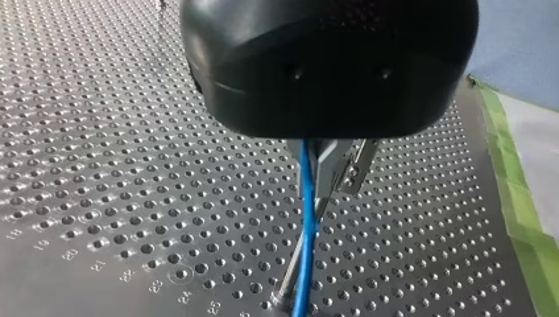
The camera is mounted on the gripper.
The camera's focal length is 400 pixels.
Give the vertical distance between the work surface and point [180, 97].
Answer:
~0.0cm
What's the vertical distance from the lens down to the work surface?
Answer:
~22.6cm
